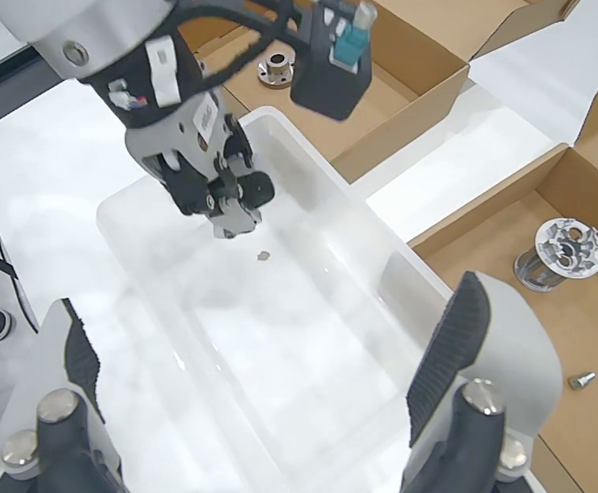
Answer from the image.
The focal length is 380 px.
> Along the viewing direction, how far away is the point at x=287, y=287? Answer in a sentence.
Relative to the camera, the point at x=287, y=287 sits at a depth of 0.384 m.
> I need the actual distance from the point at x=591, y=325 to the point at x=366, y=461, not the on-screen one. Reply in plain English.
Straight-line distance, the point at x=591, y=325 to the point at x=366, y=461: 0.243 m.
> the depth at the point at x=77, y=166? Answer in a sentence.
In this image, the depth of the point at x=77, y=166 is roughly 0.455 m.
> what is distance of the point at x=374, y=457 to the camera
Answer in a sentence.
The distance between the lens and the point at x=374, y=457 is 0.320 m.
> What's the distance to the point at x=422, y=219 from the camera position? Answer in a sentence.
Seen from the camera, the point at x=422, y=219 lies at a depth of 0.408 m.
